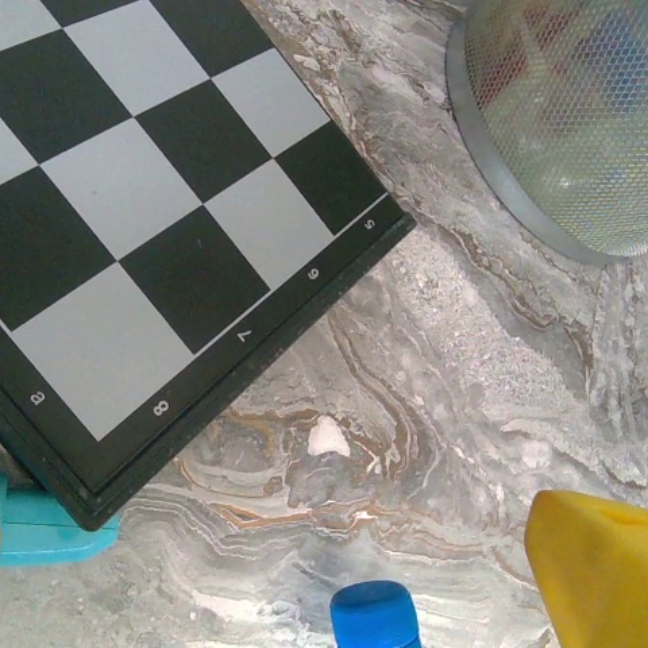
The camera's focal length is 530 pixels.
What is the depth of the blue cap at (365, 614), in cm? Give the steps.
True size ≈ 3.0 cm
Opposite edges: (330, 614), (416, 614)
Size in pixels = 416 - 330 = 86 px
Depth = focal length · true size / size in pixels = 530 · 3.0 / 86 = 18.5 cm
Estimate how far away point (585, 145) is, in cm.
27.5
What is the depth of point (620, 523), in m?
0.07
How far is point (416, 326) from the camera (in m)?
0.27
